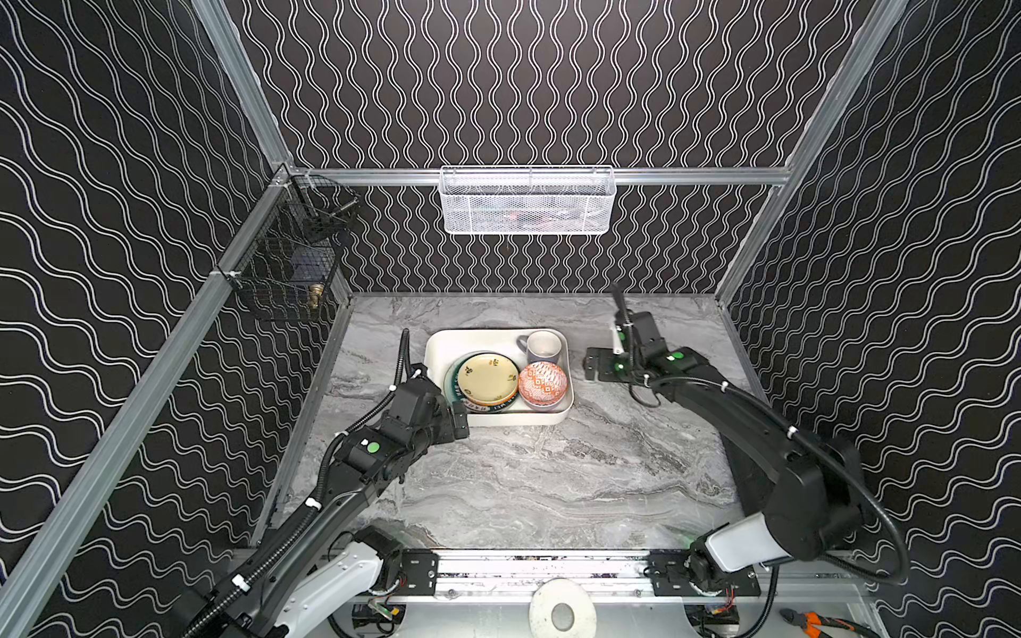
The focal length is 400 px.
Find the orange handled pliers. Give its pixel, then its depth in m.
(812, 622), 0.701 m
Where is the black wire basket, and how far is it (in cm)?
(285, 270), 95.6 cm
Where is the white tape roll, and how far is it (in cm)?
(547, 594), 73.4 cm
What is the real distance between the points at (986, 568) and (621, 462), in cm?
53.9
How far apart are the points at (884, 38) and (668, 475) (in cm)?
93.0
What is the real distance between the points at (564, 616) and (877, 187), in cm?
96.8
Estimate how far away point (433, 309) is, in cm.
119.3
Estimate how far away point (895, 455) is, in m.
0.682
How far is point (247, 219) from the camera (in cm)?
81.3
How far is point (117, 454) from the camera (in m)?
0.511
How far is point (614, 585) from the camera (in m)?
0.747
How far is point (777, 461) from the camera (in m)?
0.460
